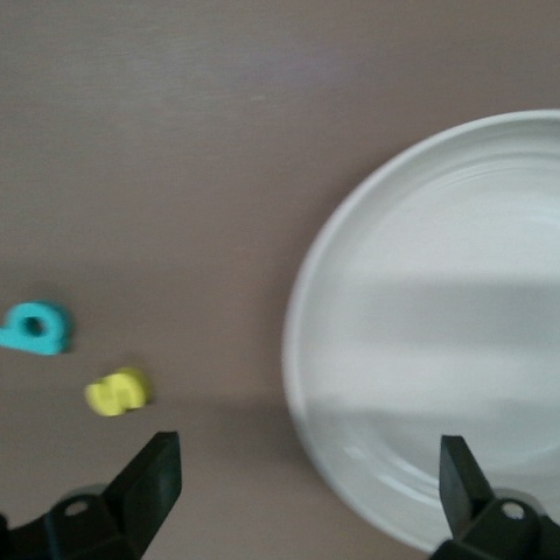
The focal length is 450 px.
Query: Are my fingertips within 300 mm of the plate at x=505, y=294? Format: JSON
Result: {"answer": true}
